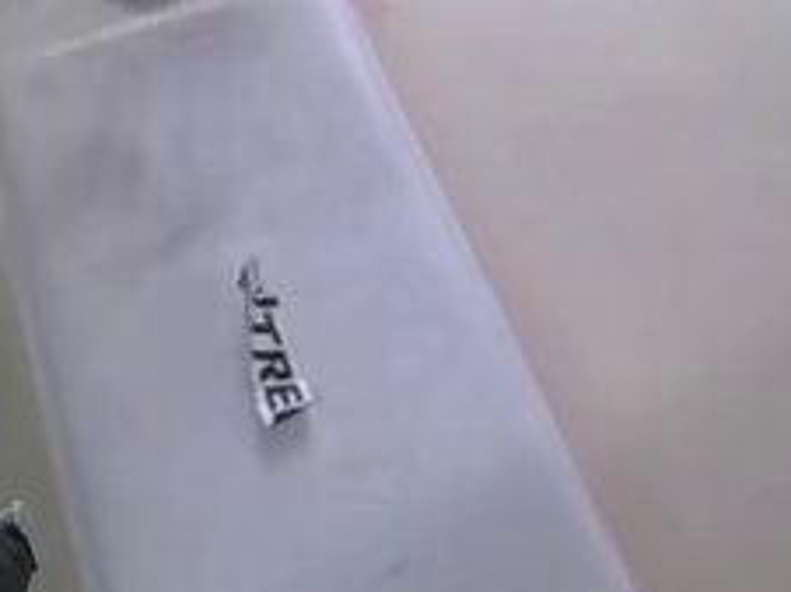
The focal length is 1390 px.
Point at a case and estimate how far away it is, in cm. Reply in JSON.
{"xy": [316, 453], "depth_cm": 25.7}
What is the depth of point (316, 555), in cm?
24.7
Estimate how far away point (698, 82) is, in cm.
32.7
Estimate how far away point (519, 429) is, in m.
0.257
